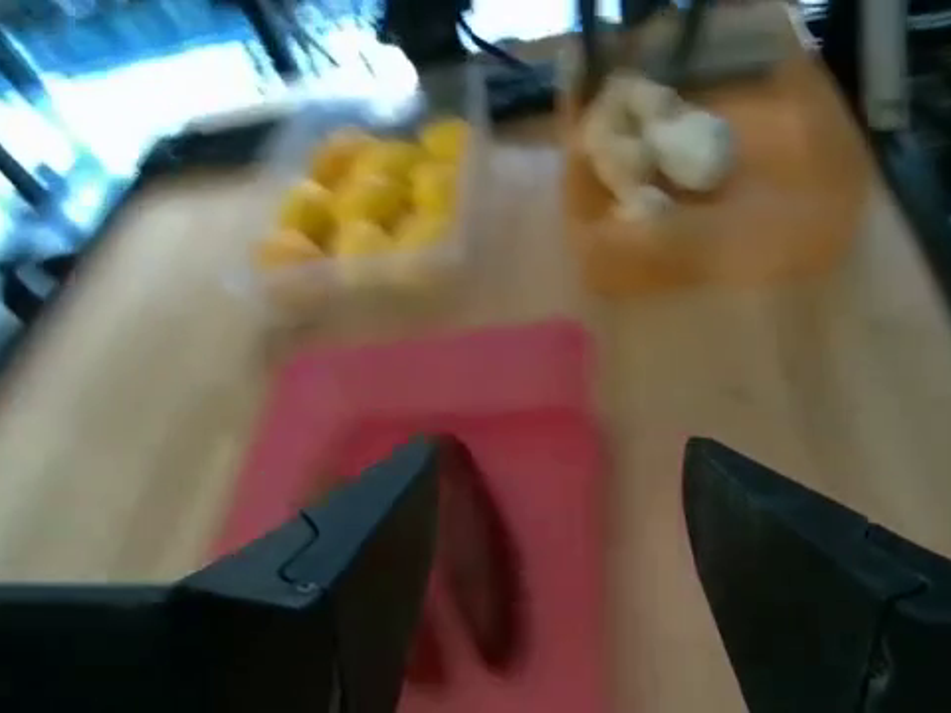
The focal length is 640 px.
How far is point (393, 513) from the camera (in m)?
0.080
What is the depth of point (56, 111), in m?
3.357
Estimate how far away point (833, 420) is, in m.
0.345
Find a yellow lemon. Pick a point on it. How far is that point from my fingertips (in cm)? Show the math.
Where the fingertips would meet: at (552, 475), depth ~ 11.0 cm
Yellow lemon: at (310, 199), depth ~ 53.6 cm
Ahead = object depth - fingertip depth = 53.6 - 11.0 = 42.6 cm
Right of the fingertips ~ -16.3 cm
Down from the fingertips ~ -15.6 cm
Total distance = sqrt(ahead**2 + right**2 + down**2) = sqrt(42.6**2 + (-16.3)**2 + (-15.6)**2) = 48.2 cm
